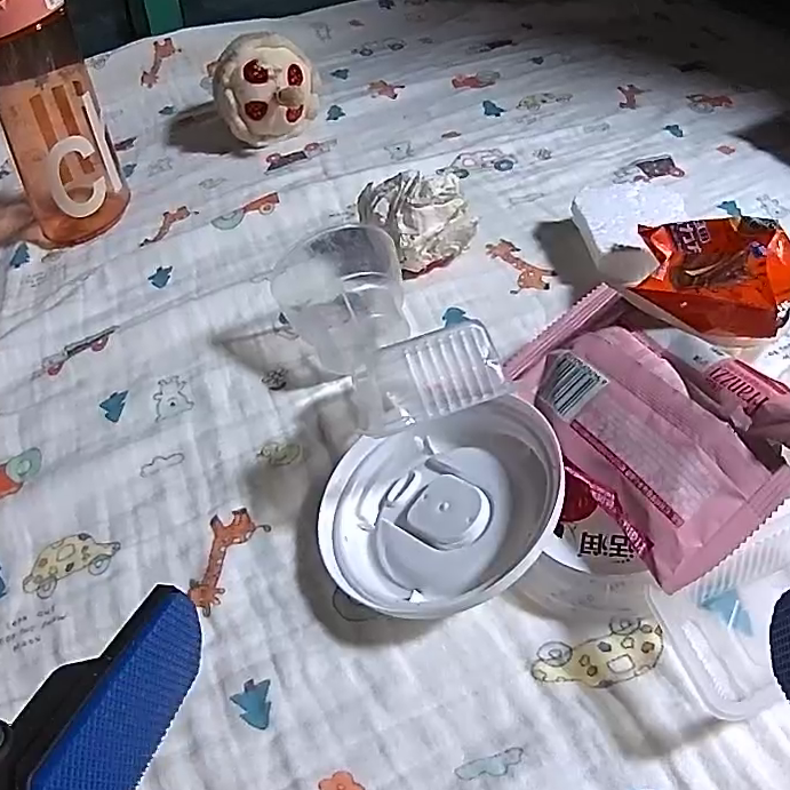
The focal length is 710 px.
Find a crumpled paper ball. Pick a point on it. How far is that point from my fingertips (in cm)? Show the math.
Where the fingertips would meet: pixel (477, 577), depth ≈ 13.1 cm
Crumpled paper ball: pixel (419, 217), depth ≈ 35.4 cm
Ahead = object depth - fingertip depth = 35.4 - 13.1 = 22.3 cm
Right of the fingertips ≈ -3.0 cm
Down from the fingertips ≈ -12.5 cm
Straight-line distance = sqrt(ahead^2 + right^2 + down^2) = sqrt(22.3^2 + (-3.0)^2 + (-12.5)^2) = 25.7 cm
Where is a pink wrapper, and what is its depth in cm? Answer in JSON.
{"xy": [659, 452], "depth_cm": 23.0}
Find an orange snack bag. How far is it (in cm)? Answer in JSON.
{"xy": [727, 274], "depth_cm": 27.8}
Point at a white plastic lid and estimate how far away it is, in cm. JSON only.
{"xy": [441, 520], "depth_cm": 25.7}
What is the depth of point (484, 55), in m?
0.614
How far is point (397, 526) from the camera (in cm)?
26.7
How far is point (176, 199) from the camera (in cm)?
46.2
